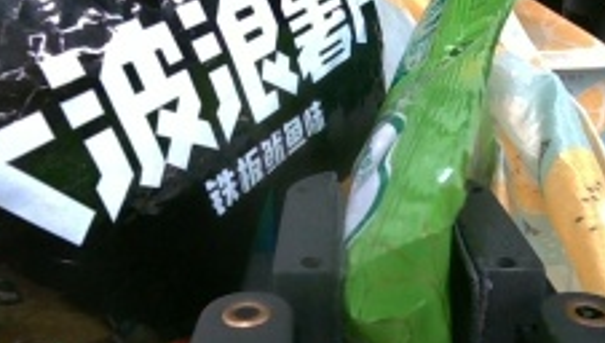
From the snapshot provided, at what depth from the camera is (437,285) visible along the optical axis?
79mm

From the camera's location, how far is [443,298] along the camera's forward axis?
80mm

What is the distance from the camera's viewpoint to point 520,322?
0.241 ft

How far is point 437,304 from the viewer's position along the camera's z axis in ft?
0.262

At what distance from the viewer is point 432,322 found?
8.0cm

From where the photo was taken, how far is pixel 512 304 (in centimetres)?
7.3

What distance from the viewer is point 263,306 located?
7.0 centimetres

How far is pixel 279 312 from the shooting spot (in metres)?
0.069
